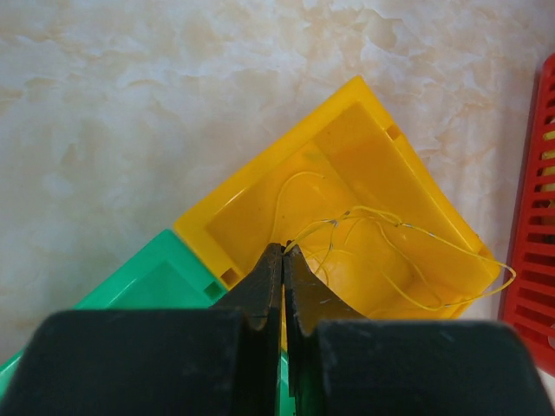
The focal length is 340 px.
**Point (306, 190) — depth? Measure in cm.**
Estimated at 24.3 cm.

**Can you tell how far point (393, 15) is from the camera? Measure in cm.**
Its depth is about 26.6 cm.

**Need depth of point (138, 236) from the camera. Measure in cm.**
21.8 cm or so.

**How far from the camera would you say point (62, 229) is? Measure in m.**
It's about 0.207 m away.

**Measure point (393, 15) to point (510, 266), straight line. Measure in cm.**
Approximately 23.2 cm.

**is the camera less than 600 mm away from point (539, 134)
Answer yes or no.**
yes

